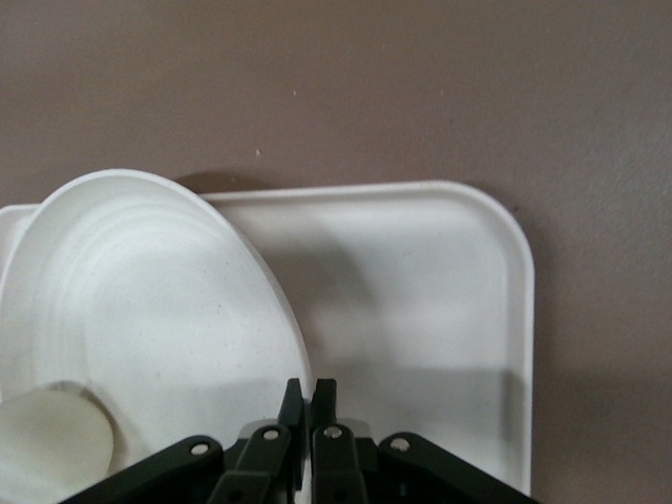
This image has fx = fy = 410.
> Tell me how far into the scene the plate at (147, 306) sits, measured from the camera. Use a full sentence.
The depth of the plate at (147, 306) is 8.1 inches.
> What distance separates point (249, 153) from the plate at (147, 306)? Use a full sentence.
The 3D distance between point (249, 153) and the plate at (147, 306) comes to 3.7 inches.
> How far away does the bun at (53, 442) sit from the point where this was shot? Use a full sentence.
The estimated depth of the bun at (53, 442) from the camera is 7.4 inches.
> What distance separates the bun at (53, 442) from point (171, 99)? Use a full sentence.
The estimated distance from point (171, 99) to the bun at (53, 442) is 7.0 inches.
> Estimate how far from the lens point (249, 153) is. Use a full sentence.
Point (249, 153) lies at roughly 7.6 inches from the camera.
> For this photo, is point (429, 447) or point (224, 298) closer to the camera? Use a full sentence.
In this photo, of point (429, 447) and point (224, 298), the one closer to the camera is point (429, 447).
